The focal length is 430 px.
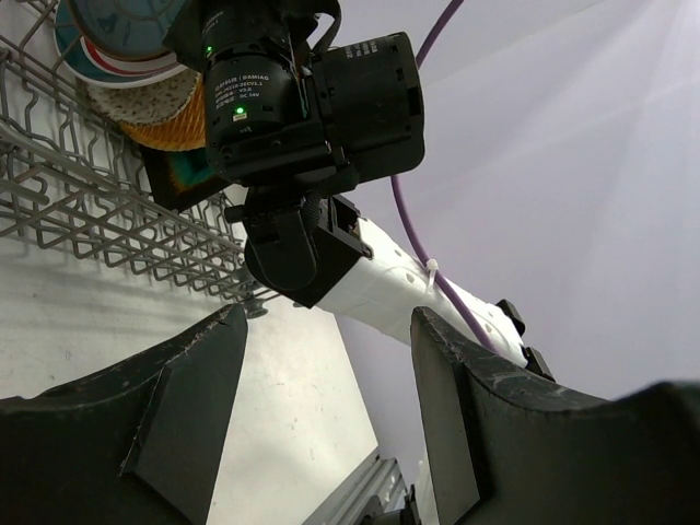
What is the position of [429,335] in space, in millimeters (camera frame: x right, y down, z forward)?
(23, 18, 115)

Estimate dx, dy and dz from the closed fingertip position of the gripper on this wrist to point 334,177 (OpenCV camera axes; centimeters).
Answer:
(0.1, -6.7, 9.6)

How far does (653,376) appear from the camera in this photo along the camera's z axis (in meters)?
0.748

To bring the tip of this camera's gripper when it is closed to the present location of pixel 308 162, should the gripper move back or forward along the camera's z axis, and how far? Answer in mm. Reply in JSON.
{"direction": "forward", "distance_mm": 85}

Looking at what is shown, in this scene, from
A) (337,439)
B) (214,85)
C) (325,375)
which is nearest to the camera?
(214,85)

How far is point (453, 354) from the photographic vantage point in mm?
96

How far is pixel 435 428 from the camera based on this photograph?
10.7 centimetres

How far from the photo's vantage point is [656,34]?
0.840 meters

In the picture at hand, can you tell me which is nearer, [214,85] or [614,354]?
[214,85]

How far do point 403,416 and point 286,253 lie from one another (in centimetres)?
73.5

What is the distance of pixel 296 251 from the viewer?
24.9 cm

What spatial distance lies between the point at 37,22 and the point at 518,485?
470 mm

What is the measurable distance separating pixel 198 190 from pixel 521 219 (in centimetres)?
68.2

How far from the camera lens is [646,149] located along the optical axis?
2.652 feet

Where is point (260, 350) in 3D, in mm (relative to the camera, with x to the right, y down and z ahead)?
(-103, 107, 548)

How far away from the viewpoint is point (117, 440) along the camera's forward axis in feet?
0.220

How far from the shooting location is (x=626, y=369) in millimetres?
765

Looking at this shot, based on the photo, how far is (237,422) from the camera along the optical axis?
440 millimetres

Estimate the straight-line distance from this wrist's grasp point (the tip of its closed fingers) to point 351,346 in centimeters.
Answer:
80.1

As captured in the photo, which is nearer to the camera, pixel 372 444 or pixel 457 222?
pixel 372 444

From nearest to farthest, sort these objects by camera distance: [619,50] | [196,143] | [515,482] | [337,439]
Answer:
1. [515,482]
2. [196,143]
3. [337,439]
4. [619,50]

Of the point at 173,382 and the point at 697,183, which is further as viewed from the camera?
the point at 697,183

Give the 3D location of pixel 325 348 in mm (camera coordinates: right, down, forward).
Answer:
(-30, 148, 780)

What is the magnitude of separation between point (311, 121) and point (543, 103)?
84.5 cm

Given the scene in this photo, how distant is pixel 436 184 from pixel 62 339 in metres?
0.805

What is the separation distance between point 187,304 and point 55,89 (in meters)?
0.224

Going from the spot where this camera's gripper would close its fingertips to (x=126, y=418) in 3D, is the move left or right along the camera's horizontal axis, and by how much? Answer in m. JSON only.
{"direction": "left", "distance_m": 0.030}
